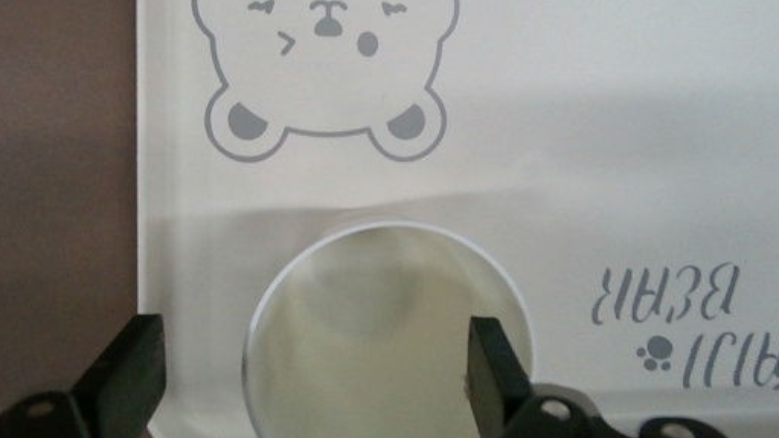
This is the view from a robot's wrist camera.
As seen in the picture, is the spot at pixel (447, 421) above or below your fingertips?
The spot at pixel (447, 421) appears below the fingertips in the picture.

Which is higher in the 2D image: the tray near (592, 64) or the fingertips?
In the 2D image, the tray near (592, 64) appears higher than the fingertips.

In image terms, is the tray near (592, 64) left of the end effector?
no

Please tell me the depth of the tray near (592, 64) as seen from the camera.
It's about 241 mm away.

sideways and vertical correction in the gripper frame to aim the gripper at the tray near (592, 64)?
You'd move 108 mm right and 82 mm up.

